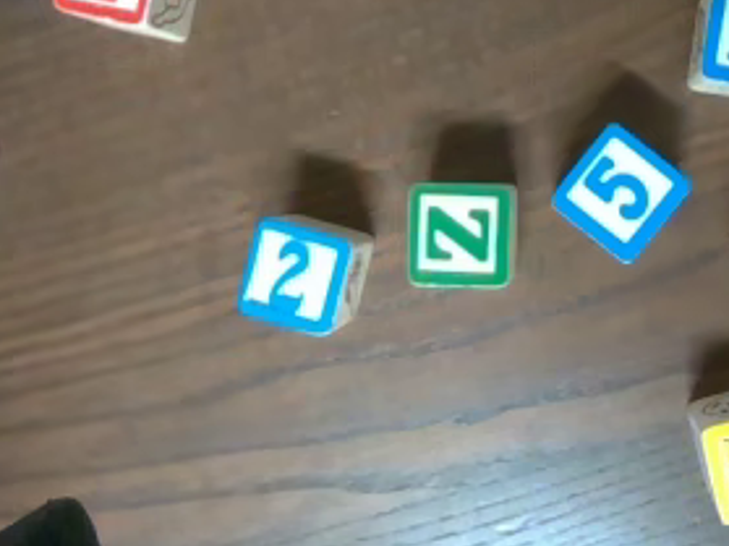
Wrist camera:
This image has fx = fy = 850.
Work out how far the spot at pixel (79, 218) is from the camera's viewpoint.
[A] 30.8 centimeters
[B] 65.2 centimeters
[C] 14.6 centimeters
-> A
i need the depth for the spot at pixel (583, 497)
[A] 43.8 centimeters
[B] 17.6 centimeters
[C] 27.8 centimeters
-> C
Guess how far the spot at pixel (241, 401) is from the lens.
[A] 19.4 centimeters
[B] 8.0 centimeters
[C] 12.5 centimeters
[D] 30.1 centimeters
-> D
